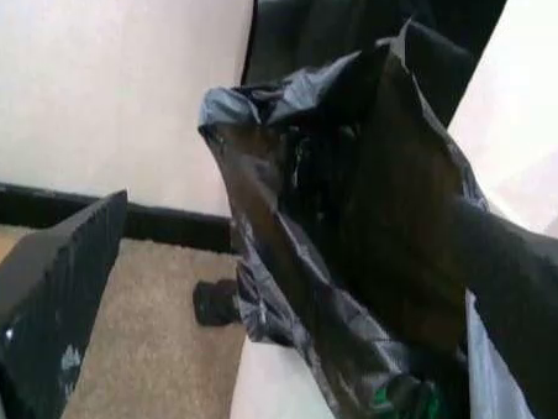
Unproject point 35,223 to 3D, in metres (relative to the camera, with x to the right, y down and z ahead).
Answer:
(-0.345, 0.015, 0.543)

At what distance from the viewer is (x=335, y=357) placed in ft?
0.794

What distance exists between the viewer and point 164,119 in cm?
51.9

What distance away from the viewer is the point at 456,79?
488 mm

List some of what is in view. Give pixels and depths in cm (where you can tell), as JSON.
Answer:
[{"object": "white bin wall", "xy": [278, 414], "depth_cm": 32.1}, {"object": "garbage bag", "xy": [352, 242]}]

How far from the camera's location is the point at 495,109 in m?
0.600

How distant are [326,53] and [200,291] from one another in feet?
0.993

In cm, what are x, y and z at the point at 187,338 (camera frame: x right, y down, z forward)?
(-12.1, 12.9, 52.4)

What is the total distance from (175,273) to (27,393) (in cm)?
52.3

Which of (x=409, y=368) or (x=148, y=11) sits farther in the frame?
(x=148, y=11)

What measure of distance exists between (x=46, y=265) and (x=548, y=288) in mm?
108

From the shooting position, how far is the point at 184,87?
50.3 centimetres

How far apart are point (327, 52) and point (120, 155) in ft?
0.957

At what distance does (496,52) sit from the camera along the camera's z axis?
1.825 ft

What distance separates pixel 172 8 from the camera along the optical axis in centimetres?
45.5

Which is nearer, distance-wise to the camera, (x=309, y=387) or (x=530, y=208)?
(x=309, y=387)

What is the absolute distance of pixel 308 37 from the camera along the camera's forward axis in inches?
17.18

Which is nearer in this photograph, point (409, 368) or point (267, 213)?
point (409, 368)
